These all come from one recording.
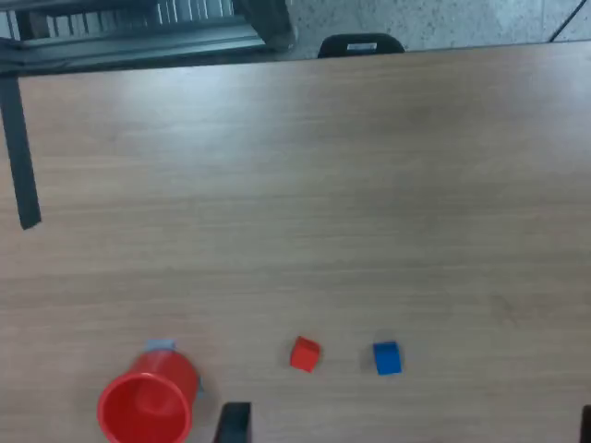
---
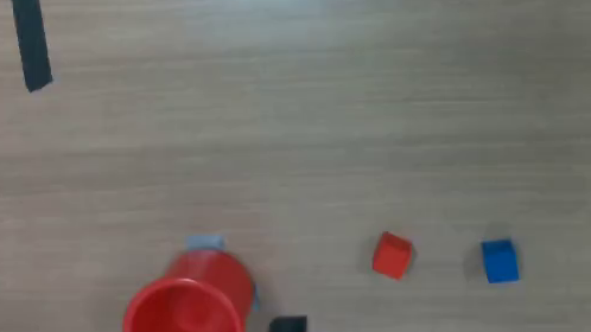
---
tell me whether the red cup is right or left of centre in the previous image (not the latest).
left
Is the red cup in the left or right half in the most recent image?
left
